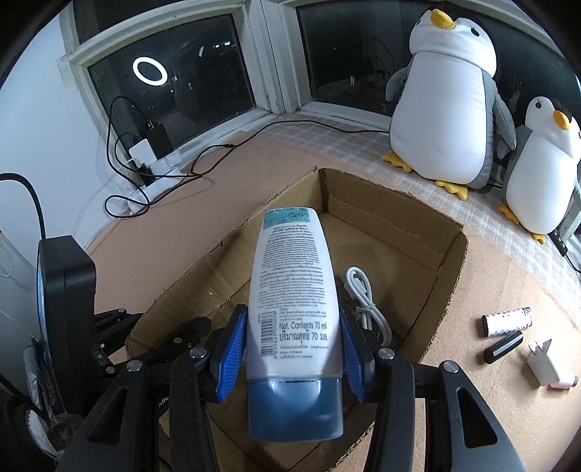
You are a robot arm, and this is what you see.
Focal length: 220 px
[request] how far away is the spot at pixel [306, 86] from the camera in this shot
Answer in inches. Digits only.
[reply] 18.6
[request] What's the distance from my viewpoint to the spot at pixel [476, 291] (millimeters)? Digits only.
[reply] 175
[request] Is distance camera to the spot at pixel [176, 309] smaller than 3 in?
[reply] no
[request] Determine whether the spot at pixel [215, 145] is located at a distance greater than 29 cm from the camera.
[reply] yes
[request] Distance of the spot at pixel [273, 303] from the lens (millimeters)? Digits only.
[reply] 103
